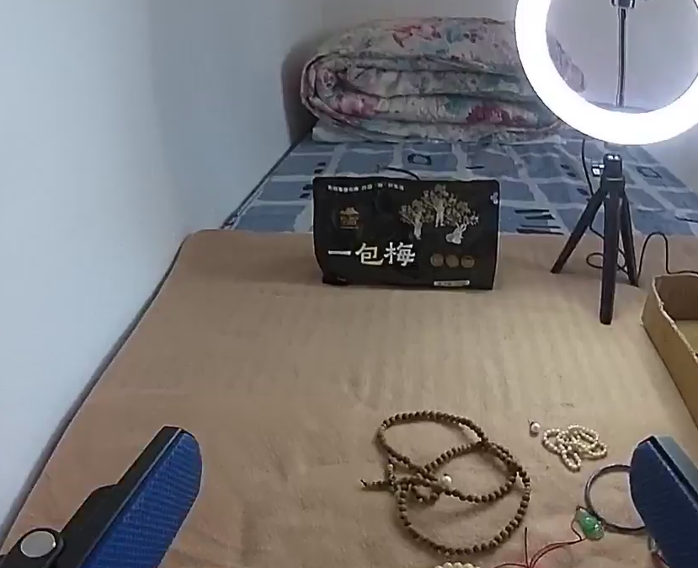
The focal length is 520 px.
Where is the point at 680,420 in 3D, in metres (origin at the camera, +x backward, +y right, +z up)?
(-0.424, 0.324, -0.136)

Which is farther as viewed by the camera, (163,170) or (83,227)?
(163,170)

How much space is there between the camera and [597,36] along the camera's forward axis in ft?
5.003

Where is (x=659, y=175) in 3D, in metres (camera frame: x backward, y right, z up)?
(-1.096, 0.759, 0.273)

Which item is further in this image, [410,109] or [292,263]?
[410,109]

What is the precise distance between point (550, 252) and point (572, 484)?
44.0 cm

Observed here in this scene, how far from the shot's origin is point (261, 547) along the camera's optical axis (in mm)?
362

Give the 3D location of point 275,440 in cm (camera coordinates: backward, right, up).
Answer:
(-45.9, -6.9, -14.2)

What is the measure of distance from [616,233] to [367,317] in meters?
0.325

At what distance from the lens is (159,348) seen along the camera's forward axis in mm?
585

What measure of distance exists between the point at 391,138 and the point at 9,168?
3.464ft

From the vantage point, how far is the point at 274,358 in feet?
1.848

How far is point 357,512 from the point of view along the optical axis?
387 millimetres

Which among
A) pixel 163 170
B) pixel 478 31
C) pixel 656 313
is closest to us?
pixel 656 313

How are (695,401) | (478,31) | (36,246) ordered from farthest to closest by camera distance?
(478,31) → (36,246) → (695,401)

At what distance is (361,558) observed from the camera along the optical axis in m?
0.350

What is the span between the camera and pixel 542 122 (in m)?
1.275

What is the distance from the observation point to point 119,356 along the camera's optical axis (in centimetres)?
57.2

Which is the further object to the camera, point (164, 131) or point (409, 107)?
point (409, 107)

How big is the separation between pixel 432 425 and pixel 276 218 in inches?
22.41

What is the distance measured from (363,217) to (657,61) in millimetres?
1570

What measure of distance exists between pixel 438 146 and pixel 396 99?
6.52 inches

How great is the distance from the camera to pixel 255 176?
112.0 centimetres
